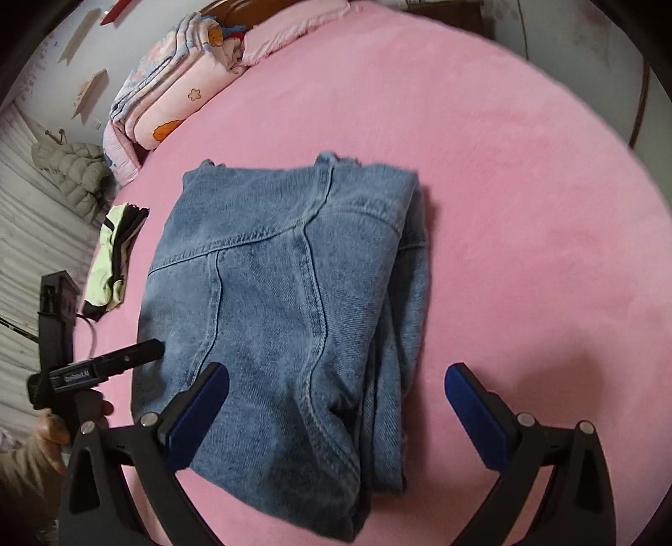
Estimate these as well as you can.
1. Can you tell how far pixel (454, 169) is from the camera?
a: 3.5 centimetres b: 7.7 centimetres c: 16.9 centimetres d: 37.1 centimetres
c
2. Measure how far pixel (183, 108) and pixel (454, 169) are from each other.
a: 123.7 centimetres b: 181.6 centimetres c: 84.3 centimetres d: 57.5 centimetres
a
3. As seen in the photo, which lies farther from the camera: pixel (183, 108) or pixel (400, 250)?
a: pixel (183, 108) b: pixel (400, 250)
a
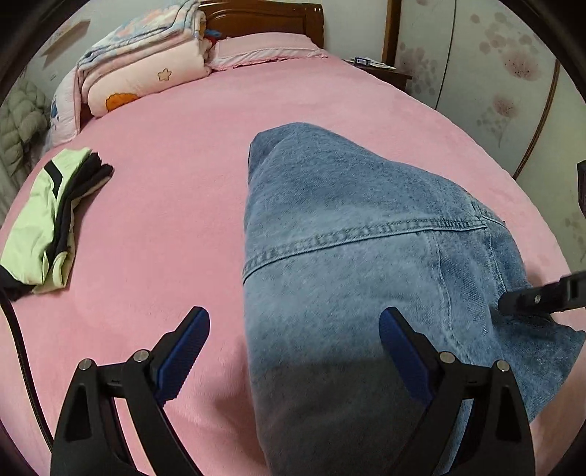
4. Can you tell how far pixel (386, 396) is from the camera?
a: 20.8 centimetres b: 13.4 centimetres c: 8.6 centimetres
c
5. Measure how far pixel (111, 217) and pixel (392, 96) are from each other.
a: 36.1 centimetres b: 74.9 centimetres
b
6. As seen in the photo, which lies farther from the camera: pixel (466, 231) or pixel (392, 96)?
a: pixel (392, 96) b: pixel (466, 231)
a
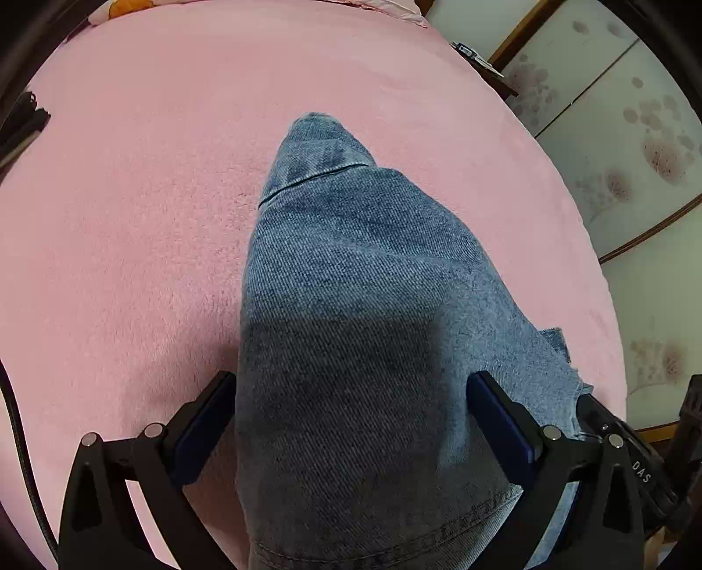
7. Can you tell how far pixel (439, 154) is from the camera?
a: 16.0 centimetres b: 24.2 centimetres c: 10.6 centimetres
b
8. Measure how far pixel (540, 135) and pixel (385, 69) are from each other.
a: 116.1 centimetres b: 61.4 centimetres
a
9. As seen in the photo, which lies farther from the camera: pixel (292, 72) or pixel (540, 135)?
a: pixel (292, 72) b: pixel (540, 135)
b
